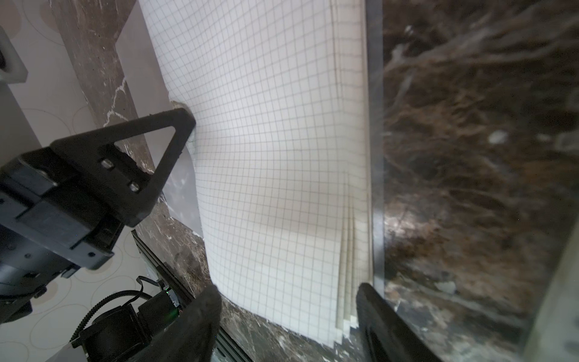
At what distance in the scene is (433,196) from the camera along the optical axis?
77 millimetres

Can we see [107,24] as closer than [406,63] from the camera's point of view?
No

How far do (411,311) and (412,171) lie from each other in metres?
0.065

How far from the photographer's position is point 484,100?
0.199 feet

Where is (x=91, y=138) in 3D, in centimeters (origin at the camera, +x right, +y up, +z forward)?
(-12.7, 2.4, 13.1)

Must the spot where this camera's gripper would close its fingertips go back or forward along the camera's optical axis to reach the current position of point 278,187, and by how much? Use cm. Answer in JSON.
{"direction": "forward", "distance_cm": 2.5}

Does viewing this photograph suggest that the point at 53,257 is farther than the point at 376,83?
Yes

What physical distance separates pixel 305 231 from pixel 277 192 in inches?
1.06

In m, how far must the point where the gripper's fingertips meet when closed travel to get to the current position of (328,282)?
0.021

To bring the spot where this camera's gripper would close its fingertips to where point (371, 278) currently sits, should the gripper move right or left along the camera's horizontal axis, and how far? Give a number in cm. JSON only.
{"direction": "right", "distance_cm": 4.3}

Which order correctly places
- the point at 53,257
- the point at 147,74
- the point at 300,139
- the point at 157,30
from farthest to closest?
1. the point at 147,74
2. the point at 157,30
3. the point at 53,257
4. the point at 300,139

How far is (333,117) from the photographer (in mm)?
91

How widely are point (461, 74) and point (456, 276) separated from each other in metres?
0.069

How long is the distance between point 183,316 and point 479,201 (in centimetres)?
11.0

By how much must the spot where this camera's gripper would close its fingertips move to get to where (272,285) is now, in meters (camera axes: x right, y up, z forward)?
(-0.009, -0.005, 0.019)

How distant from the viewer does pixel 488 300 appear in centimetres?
7.5

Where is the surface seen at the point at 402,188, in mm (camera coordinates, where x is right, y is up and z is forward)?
(47, -3, 83)

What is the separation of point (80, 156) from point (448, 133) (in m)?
0.194

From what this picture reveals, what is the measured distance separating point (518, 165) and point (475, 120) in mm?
17

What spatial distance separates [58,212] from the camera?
10.9cm

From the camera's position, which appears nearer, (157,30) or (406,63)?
(406,63)

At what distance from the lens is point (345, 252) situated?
10.1 cm

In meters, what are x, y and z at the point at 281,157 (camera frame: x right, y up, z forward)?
(-0.004, 0.012, 0.117)

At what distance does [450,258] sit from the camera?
0.260 feet

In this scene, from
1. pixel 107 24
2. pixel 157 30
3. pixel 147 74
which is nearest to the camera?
pixel 157 30

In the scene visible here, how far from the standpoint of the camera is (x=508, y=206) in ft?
0.211

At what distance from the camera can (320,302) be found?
3.98 inches
